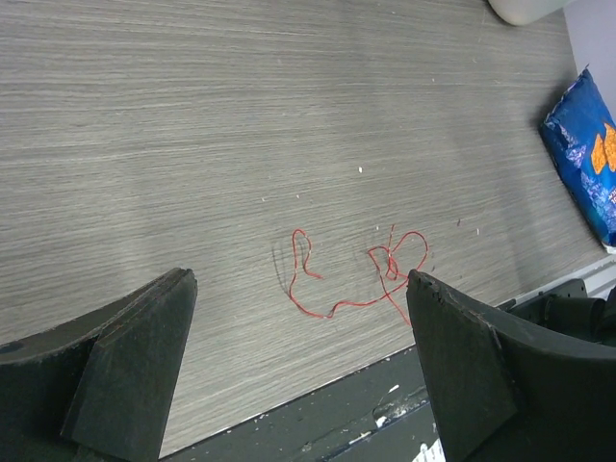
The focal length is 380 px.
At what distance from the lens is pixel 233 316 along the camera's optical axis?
30.5 centimetres

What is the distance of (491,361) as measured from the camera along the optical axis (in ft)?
0.270

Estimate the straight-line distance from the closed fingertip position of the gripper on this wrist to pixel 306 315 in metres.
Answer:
0.196

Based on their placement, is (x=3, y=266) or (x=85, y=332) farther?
(x=3, y=266)

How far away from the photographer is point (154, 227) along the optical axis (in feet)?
0.932

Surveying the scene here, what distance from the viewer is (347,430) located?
343 millimetres

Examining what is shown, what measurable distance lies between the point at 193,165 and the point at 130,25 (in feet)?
0.387

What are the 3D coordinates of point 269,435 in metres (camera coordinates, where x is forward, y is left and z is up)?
(0.307, 0.032, -0.166)

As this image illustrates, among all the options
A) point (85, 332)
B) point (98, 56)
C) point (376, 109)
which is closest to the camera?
point (85, 332)

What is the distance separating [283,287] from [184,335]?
19.6 centimetres

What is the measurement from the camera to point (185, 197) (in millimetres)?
298

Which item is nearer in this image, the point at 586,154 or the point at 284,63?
the point at 284,63

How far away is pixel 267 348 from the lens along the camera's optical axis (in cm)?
31.6

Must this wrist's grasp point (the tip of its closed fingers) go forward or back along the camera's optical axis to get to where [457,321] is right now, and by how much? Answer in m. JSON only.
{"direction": "back", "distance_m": 0.049}

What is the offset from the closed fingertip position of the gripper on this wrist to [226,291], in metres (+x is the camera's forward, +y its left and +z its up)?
(0.156, 0.063, -0.029)

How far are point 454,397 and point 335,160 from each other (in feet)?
0.965

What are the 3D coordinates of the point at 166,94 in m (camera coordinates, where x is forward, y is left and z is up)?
(0.300, 0.113, 0.110)

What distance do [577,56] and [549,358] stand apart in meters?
0.799

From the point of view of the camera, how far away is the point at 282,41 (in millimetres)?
359

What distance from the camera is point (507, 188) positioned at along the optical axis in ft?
1.655

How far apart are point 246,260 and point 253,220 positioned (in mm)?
34

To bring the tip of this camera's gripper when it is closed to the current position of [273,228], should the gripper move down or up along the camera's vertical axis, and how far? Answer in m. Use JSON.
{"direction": "up", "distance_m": 0.022}

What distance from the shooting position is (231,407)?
0.296 m

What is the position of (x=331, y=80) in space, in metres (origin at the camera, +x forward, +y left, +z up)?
(0.382, -0.023, 0.155)

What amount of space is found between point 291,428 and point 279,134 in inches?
10.13

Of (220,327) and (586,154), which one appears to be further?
(586,154)

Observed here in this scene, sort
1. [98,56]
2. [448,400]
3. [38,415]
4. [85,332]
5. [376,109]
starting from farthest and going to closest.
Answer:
[376,109] > [98,56] > [448,400] > [85,332] > [38,415]
